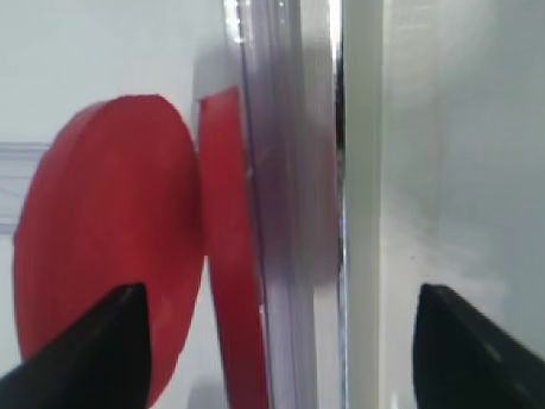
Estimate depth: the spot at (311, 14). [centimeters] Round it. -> 16 centimeters or so.
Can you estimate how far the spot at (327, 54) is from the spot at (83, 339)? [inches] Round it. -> Approximately 4 inches.
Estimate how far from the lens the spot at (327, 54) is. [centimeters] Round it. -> I'd say 16 centimeters.
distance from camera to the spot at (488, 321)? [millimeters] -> Its depth is about 100 millimeters.
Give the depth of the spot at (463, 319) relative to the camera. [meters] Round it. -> Estimated at 0.10 meters.
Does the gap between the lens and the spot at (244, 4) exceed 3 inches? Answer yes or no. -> yes
